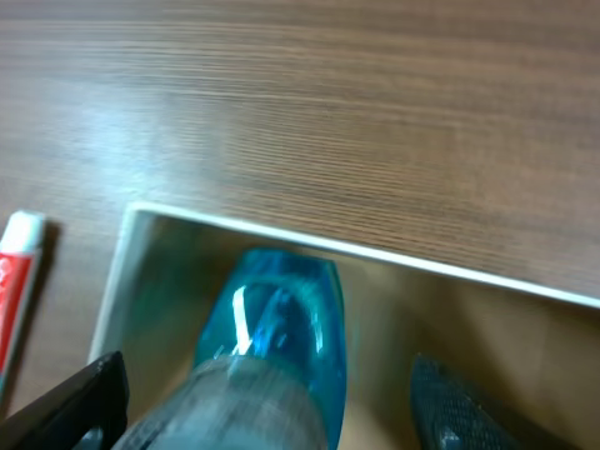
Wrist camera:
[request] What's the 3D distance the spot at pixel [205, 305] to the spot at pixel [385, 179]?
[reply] about 12.5 centimetres
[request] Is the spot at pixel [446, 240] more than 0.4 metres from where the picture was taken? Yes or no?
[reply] no
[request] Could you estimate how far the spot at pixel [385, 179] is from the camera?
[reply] about 23.0 centimetres
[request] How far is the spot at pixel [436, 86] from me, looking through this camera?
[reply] about 23.2 centimetres
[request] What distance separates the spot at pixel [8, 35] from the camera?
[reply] about 26.1 centimetres
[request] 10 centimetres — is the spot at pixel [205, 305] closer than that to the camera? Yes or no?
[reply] no
